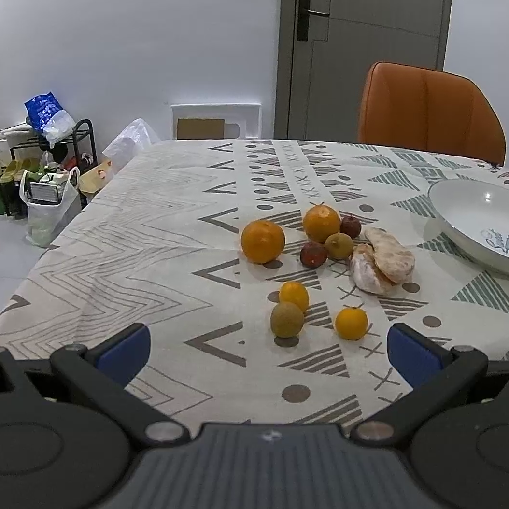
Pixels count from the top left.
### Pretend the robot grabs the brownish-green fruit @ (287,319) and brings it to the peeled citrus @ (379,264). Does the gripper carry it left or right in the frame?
Right.

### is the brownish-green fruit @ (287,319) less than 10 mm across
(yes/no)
No.

